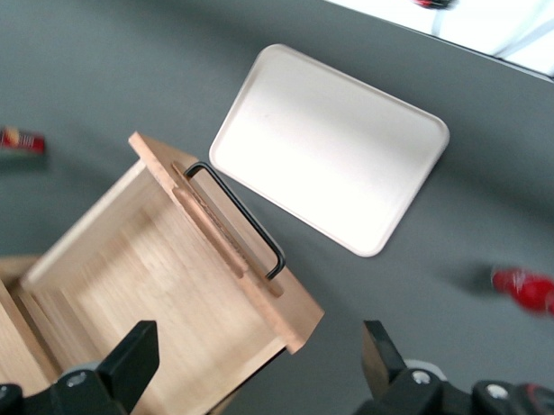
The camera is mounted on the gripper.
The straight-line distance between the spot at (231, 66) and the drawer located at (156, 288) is 46.2 cm.
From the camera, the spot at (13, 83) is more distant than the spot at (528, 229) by 30.7 cm.
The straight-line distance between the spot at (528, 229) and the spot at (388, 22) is 42.6 cm.
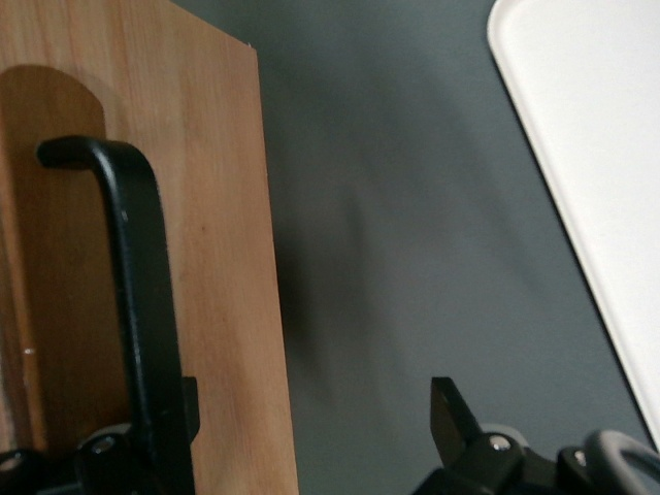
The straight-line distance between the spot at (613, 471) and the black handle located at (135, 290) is 11.8 cm.
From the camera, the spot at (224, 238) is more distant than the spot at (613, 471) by 10.6 cm.
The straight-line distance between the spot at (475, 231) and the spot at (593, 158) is 9.6 cm.
